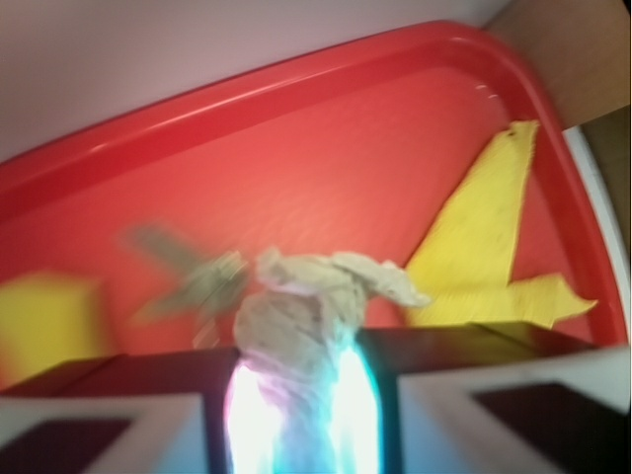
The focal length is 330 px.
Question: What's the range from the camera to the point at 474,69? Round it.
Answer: ~0.18 m

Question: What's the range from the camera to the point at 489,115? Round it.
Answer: ~0.19 m

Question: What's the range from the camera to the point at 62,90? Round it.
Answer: ~0.12 m

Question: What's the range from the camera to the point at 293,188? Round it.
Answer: ~0.17 m

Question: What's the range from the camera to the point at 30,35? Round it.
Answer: ~0.10 m

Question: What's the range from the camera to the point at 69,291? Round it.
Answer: ~0.14 m

